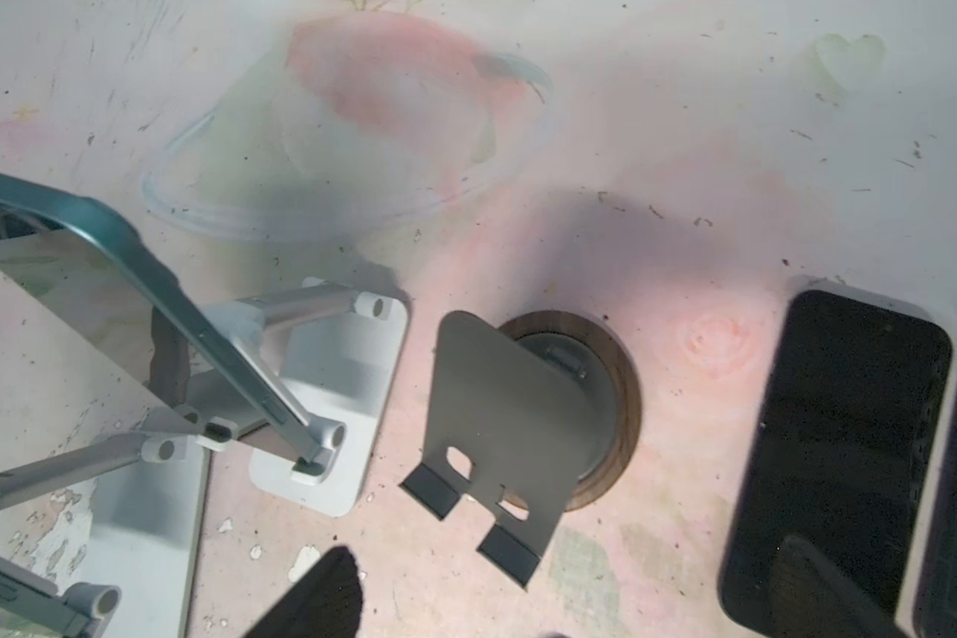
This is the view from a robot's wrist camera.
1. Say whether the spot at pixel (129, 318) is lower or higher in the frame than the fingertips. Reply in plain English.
In the frame, the spot at pixel (129, 318) appears higher than the fingertips.
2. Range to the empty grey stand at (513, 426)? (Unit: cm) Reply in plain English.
The picture puts the empty grey stand at (513, 426) at a depth of 18.7 cm.
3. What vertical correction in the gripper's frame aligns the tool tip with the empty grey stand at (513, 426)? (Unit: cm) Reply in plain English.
In the tool frame, the vertical correction needed to align with the empty grey stand at (513, 426) is 4.2 cm down.
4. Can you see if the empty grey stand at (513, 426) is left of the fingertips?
Yes
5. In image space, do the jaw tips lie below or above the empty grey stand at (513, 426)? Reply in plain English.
The jaw tips appear below the empty grey stand at (513, 426) in the photo.
